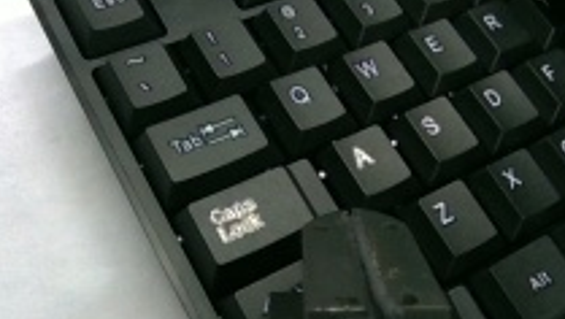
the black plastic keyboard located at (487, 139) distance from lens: 134 millimeters
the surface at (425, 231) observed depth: 120 millimeters
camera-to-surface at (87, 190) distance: 136 millimeters
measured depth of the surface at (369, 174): 123 millimeters
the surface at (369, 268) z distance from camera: 80 millimeters
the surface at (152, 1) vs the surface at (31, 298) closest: the surface at (31, 298)
